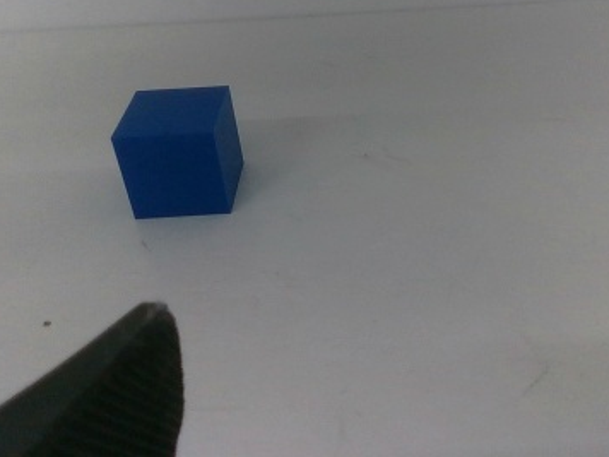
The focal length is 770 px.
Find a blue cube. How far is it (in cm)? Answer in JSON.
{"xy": [175, 137], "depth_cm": 38.2}
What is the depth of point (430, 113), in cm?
48.9
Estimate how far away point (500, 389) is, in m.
0.30
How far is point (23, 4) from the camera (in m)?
0.65
